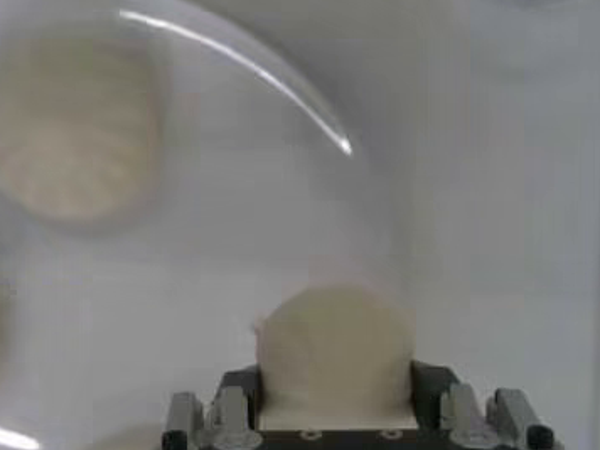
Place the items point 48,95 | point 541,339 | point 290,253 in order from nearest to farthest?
point 48,95 → point 290,253 → point 541,339

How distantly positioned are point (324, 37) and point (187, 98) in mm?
85

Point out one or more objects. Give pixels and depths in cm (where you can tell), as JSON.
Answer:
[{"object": "plate", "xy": [240, 184], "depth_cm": 28.6}, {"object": "held baozi", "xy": [334, 344]}]

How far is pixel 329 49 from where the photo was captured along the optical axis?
12.14 inches

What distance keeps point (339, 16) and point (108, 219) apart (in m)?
0.17

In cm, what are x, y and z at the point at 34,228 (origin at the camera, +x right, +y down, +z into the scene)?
(-12.5, 0.2, 26.5)

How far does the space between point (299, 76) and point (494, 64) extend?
0.13 meters

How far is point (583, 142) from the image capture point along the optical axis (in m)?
0.35

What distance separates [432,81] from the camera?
32.5 cm

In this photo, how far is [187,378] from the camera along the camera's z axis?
28.1 centimetres

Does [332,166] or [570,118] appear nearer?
[332,166]

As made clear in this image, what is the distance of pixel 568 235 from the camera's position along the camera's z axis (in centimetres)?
34.8

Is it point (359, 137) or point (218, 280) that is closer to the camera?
point (218, 280)

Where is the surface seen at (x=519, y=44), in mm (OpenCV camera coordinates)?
(135, -110, 341)

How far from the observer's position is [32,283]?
26.4 cm

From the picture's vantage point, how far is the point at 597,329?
0.35 meters

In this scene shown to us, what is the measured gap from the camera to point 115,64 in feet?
0.88
